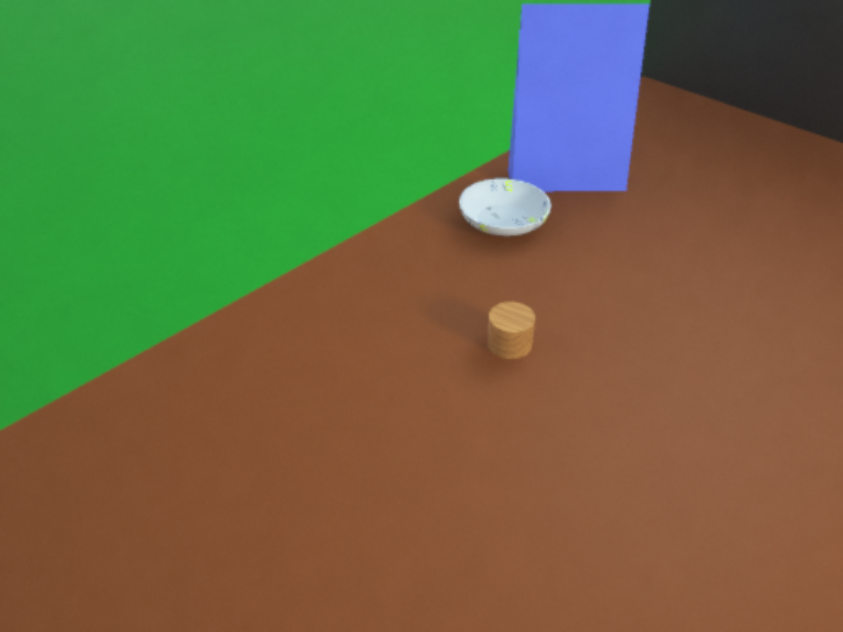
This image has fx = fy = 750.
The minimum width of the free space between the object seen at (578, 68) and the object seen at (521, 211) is 20 millimeters.
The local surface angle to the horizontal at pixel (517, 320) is 0 deg.
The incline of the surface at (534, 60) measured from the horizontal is 76 deg.
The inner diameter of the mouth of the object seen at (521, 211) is 95 millimeters.
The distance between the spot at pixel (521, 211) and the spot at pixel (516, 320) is 218 millimeters.
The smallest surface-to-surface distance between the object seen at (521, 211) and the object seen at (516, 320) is 126 millimeters.
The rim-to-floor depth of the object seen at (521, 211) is 21 millimeters.
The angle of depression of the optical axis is 41 deg.
